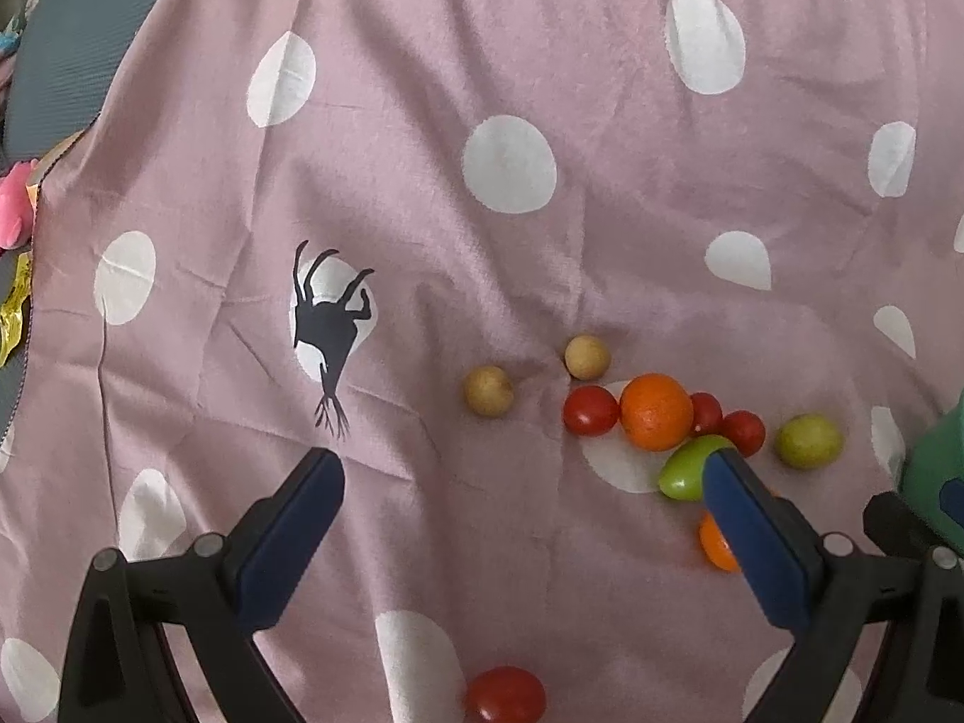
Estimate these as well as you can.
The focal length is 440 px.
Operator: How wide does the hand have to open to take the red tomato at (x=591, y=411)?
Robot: 3.0 cm
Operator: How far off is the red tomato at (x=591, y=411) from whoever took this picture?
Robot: 22.1 cm
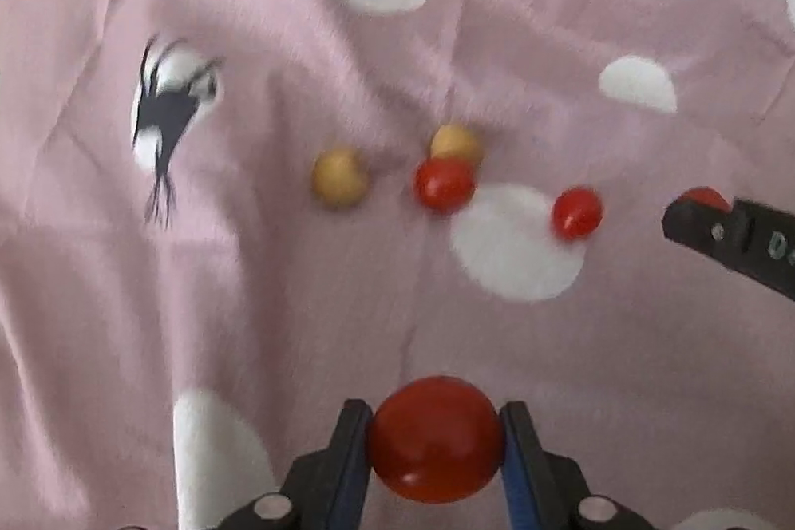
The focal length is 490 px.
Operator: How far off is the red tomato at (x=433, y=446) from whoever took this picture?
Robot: 10.5 cm
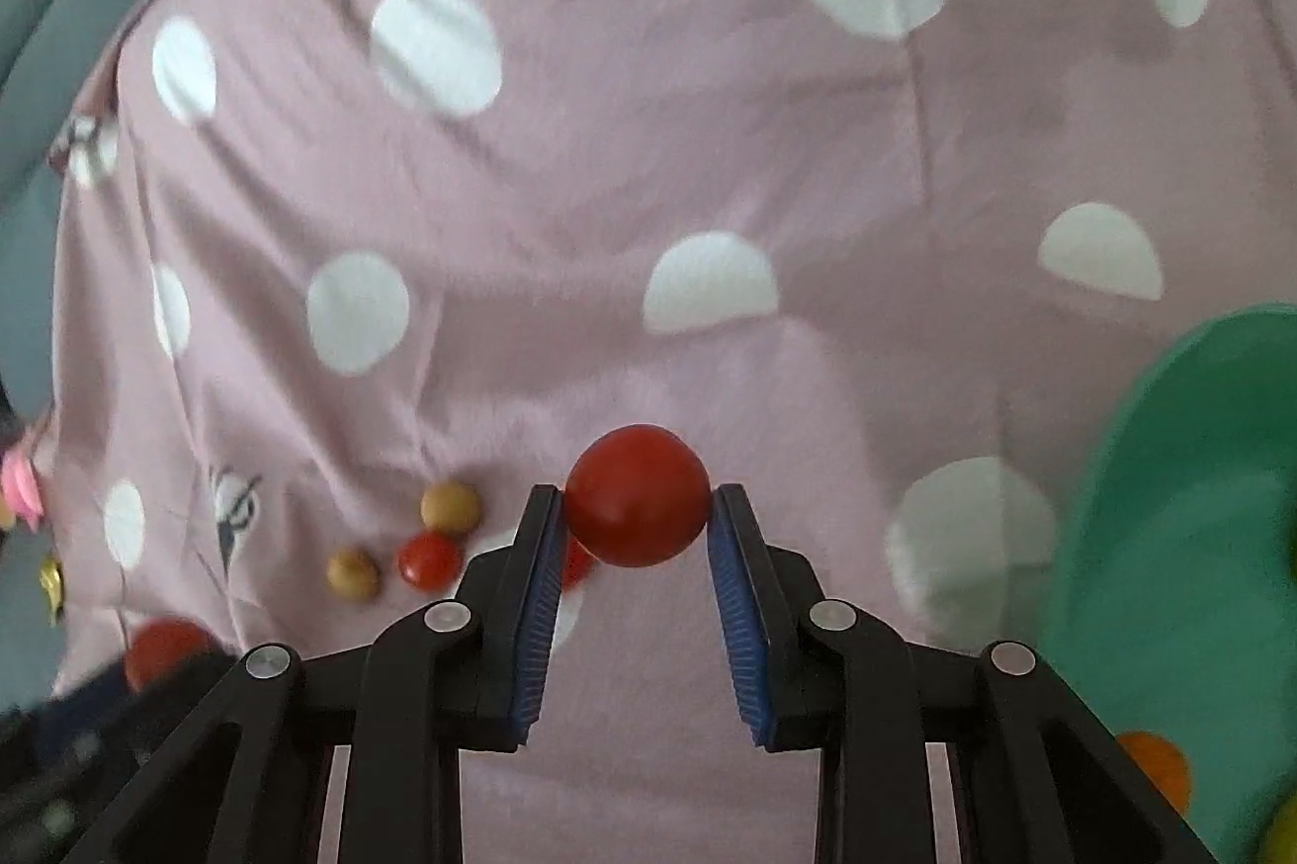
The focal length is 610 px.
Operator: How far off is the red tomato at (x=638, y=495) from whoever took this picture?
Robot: 11.0 cm
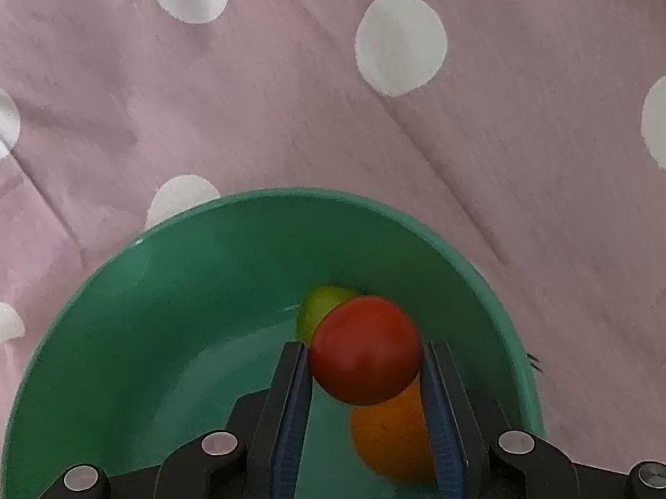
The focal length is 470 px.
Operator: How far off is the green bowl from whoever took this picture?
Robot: 21.6 cm
